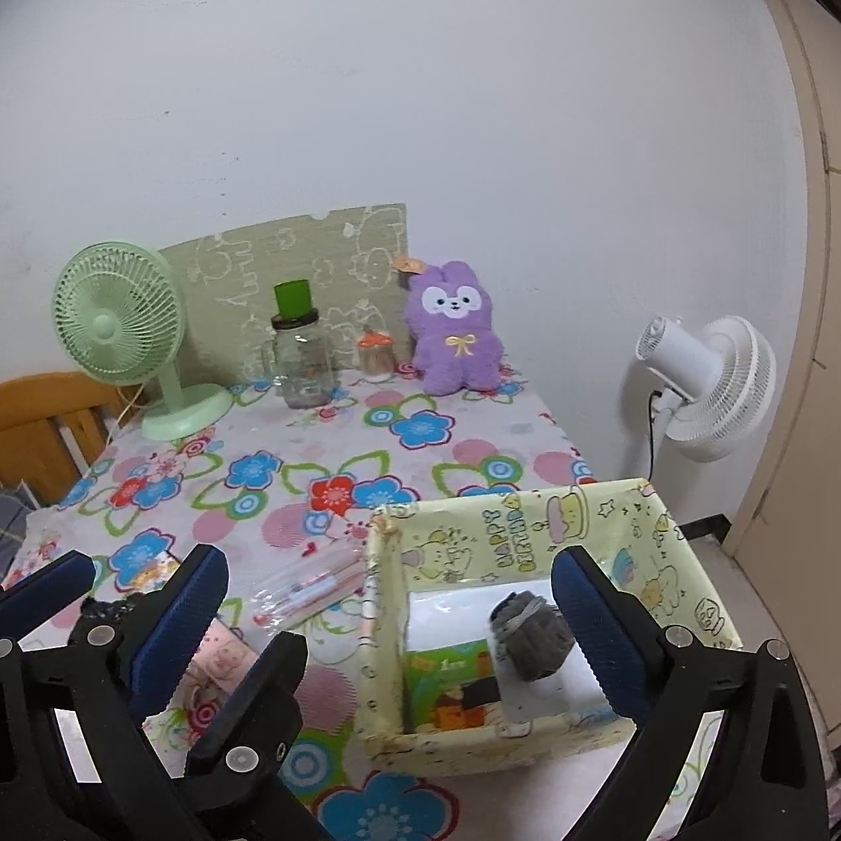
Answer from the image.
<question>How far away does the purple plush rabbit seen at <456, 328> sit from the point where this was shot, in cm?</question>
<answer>~57.5 centimetres.</answer>
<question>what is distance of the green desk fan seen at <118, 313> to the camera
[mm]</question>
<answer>~427 millimetres.</answer>
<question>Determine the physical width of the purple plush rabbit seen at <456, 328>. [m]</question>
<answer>~0.129 metres.</answer>
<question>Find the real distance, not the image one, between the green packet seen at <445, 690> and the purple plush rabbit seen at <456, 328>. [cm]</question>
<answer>~48.5 centimetres.</answer>
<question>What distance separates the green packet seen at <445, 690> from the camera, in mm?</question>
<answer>~204 millimetres.</answer>
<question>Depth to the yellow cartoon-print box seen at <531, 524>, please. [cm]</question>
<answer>~25.8 centimetres.</answer>
